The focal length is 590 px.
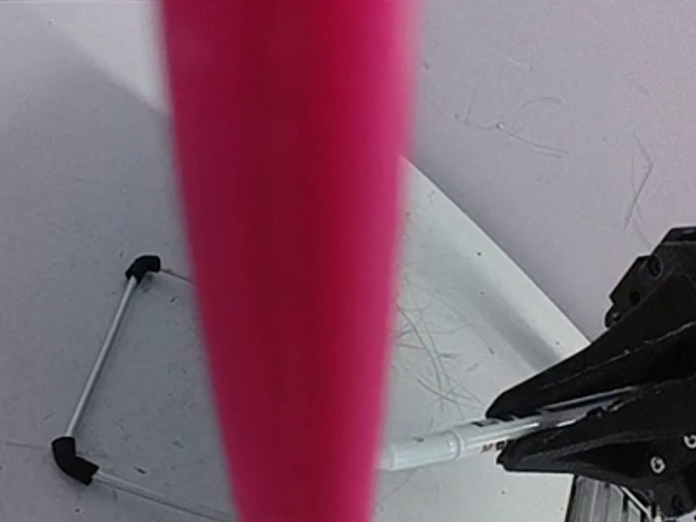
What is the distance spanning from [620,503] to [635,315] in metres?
0.40

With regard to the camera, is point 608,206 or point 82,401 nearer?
point 82,401

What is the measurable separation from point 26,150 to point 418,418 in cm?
33.7

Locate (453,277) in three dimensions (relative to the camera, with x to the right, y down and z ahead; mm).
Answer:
(108, 16, 602)

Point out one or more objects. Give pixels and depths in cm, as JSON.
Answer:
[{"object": "marker", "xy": [435, 449], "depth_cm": 15.4}]

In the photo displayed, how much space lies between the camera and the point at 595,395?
0.566 feet

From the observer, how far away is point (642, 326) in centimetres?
17.2

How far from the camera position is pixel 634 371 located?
0.17m

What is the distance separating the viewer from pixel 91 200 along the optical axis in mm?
370

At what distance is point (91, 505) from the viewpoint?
0.23 m

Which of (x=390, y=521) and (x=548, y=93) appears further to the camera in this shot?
(x=548, y=93)

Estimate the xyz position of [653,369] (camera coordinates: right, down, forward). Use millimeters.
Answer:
(101, 34, 176)

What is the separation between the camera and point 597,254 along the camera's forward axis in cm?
73.3

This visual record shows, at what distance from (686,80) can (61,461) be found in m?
0.73

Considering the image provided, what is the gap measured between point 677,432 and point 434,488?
0.24 meters

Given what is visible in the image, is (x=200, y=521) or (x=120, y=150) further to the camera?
(x=120, y=150)

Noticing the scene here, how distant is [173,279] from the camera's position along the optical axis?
0.37 metres

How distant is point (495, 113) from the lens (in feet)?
2.42
